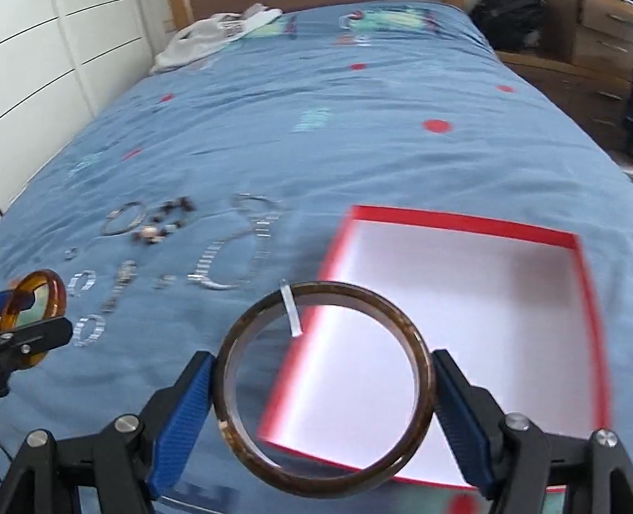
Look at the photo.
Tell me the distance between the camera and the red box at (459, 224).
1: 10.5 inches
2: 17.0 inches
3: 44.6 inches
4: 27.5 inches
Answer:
1
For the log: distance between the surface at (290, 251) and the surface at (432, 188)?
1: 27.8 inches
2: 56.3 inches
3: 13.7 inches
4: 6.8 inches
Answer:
4
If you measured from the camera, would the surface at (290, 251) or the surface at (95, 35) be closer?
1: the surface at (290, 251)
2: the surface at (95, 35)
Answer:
1
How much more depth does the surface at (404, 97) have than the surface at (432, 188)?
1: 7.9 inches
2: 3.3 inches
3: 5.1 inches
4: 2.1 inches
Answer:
1
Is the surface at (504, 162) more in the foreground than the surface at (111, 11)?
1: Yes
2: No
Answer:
1
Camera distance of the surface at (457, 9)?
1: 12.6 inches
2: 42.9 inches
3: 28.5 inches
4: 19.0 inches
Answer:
2
